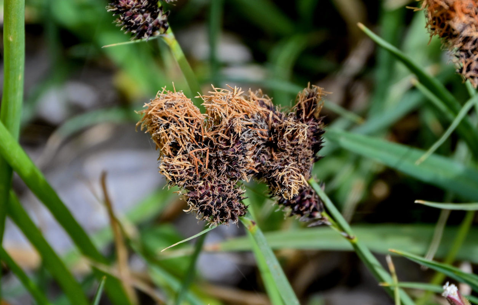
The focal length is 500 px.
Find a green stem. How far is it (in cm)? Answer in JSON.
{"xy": [184, 66], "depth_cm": 10.9}
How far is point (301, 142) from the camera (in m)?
0.09
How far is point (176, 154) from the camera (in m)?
0.09
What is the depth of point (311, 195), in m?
0.10
